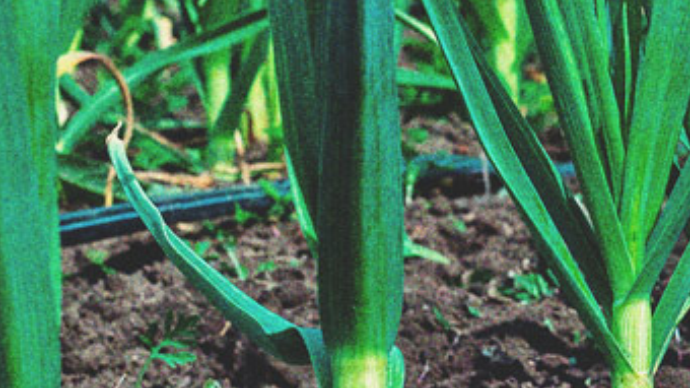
The black irrigation hose is roughly 0.7 inches across.
Looking at the green leaf near (226, 289) and the black irrigation hose, what sits nearer the lens is the green leaf.
